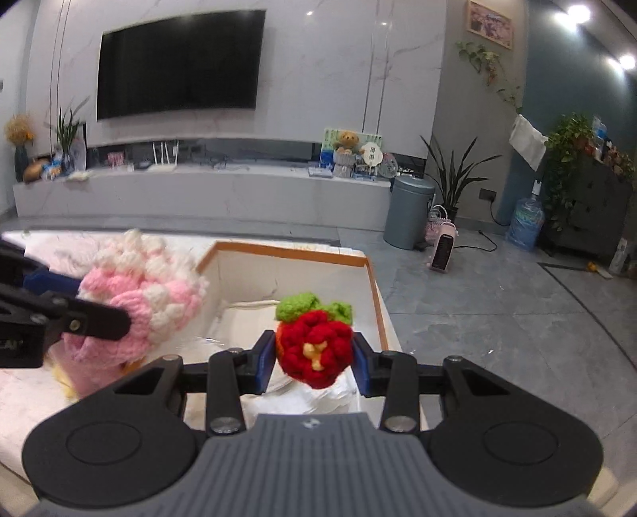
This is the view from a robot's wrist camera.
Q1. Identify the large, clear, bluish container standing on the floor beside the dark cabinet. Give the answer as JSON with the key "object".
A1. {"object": "water bottle"}

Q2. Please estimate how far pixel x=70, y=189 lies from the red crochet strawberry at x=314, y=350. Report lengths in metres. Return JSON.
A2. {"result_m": 2.44}

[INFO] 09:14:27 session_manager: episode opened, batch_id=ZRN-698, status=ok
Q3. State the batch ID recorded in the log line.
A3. The batch ID is ZRN-698.

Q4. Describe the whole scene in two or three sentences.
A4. A black gripper holds a small red crocheted item with green leaves above an open box on a white surface, with pink and white crochet work to the left. Beyond it is a living room with a grey tiled floor, a wall-mounted television and a long white ledge holding various small items. Potted plants, a grey bin and a large water bottle stand on the right side of the room.

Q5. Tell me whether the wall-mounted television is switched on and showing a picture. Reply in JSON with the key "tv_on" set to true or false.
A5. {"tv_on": false}

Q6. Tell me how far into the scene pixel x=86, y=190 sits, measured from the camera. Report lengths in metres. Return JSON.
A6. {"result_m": 1.63}

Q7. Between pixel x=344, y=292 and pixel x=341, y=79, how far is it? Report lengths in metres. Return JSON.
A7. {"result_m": 1.74}

